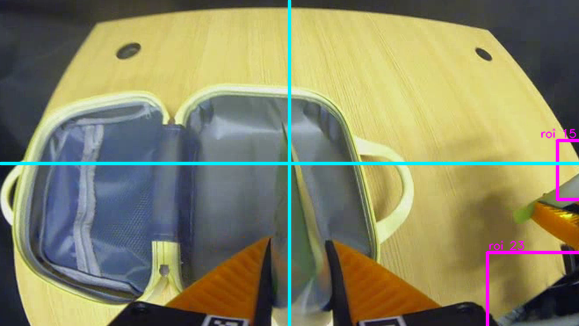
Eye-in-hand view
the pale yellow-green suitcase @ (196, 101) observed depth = 35.9 cm
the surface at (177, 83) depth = 45.8 cm
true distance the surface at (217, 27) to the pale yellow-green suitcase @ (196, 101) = 29.8 cm
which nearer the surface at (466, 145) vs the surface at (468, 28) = the surface at (466, 145)
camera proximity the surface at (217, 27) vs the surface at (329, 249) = the surface at (329, 249)
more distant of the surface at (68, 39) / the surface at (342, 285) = the surface at (68, 39)
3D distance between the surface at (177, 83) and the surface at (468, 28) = 82.8 cm
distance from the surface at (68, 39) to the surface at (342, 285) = 83.0 cm
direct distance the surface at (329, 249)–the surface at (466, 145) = 42.3 cm
